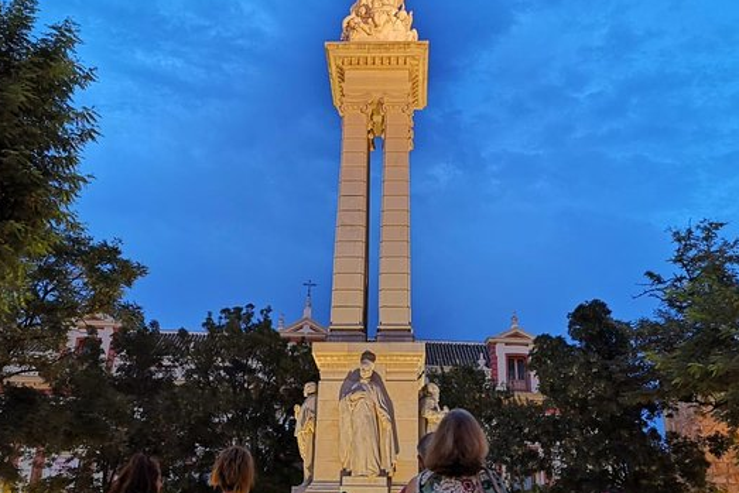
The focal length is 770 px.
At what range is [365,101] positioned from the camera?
17998mm

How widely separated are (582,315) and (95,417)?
50.7 ft

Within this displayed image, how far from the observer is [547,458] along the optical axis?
75.9ft

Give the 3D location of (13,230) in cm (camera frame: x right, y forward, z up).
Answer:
(-375, 809, 17)

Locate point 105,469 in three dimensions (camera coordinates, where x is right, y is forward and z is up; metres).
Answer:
(-8.12, 23.88, -6.85)

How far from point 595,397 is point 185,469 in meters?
13.1

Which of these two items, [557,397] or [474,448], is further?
[557,397]

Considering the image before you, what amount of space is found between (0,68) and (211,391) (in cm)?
1816

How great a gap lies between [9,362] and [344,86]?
9.71 m

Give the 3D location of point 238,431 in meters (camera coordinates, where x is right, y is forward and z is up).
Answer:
(-4.25, 25.06, -5.98)

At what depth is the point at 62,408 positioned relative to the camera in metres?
16.7

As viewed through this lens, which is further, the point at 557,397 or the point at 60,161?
the point at 557,397

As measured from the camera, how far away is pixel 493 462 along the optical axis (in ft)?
76.6

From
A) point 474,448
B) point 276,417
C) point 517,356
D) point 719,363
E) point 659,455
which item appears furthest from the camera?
point 517,356

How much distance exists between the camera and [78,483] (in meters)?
23.9

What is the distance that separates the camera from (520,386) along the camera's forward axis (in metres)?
39.5

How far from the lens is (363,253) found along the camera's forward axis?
55.7 feet

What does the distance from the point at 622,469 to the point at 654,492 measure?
1.01 meters

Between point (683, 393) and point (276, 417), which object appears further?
point (276, 417)

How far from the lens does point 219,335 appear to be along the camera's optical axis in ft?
88.1

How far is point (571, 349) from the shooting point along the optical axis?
79.7ft

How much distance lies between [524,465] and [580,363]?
3.88 meters

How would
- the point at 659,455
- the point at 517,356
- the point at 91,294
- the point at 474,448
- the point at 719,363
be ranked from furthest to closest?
1. the point at 517,356
2. the point at 659,455
3. the point at 91,294
4. the point at 719,363
5. the point at 474,448
